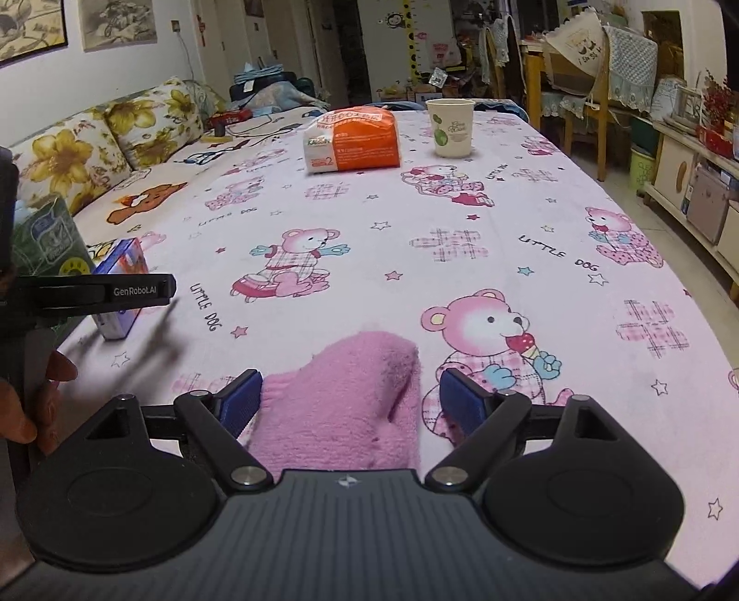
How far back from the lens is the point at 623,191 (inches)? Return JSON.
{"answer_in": 49}

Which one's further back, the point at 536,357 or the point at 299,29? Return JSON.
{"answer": "point at 299,29"}

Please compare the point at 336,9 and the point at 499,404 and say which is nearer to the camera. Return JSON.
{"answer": "point at 499,404"}

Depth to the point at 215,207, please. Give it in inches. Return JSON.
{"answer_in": 15}

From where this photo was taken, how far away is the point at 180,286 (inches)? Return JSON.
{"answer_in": 10}

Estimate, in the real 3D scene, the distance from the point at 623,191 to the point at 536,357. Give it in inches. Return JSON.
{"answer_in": 68}

